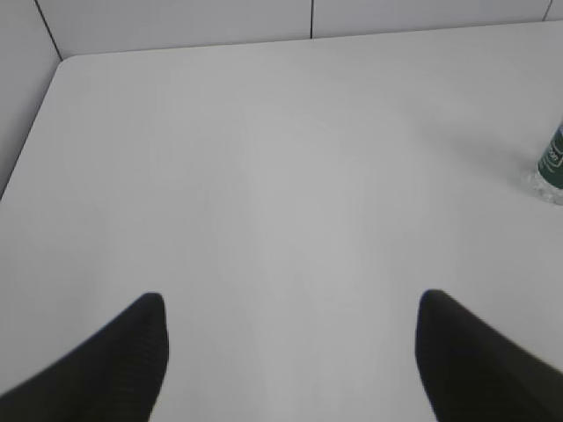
quick check: the bottle at pixel 552,168 left or right of the tool tip
Right
50 cm forward along the gripper axis — would that still leave it short of the bottle at pixel 552,168? Write 1 for yes and 0 for no.
0
